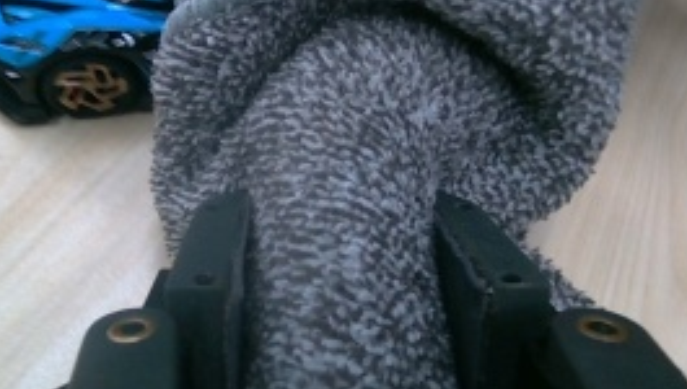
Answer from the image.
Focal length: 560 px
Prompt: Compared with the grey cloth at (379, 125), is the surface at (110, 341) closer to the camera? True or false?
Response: True

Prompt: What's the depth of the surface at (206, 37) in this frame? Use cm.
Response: 9.3 centimeters

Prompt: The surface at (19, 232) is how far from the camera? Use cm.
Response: 12.0 centimeters

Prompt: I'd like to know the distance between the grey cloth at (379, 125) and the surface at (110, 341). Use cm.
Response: 4.8 centimeters

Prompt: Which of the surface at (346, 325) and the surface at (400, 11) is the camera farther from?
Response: The surface at (400, 11)

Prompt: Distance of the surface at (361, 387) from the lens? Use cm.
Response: 6.1 centimeters

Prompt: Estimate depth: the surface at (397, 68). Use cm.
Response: 8.9 centimeters

